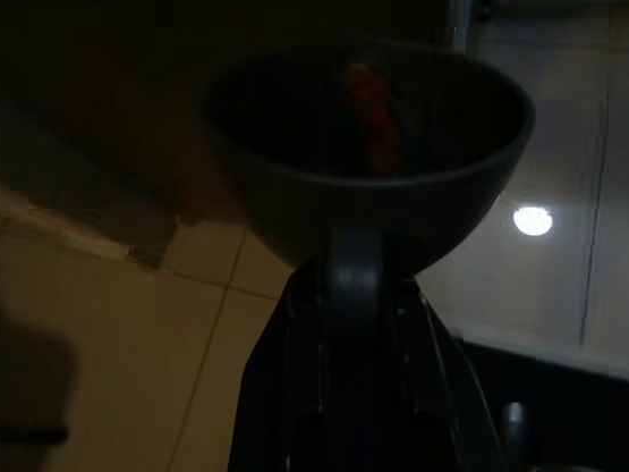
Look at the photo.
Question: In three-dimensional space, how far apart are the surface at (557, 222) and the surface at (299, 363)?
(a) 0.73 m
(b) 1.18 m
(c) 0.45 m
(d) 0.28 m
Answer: (a) 0.73 m

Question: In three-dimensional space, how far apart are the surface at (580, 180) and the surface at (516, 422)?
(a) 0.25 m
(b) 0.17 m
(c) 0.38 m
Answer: (c) 0.38 m

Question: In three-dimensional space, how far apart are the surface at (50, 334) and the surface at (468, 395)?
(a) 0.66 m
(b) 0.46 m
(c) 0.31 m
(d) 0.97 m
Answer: (d) 0.97 m

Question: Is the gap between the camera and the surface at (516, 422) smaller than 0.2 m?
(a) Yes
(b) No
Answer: (b) No

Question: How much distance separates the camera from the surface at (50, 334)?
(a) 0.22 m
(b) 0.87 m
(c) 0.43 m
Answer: (b) 0.87 m

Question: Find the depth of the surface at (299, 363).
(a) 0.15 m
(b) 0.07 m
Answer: (b) 0.07 m

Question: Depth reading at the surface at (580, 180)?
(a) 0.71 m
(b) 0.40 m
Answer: (a) 0.71 m

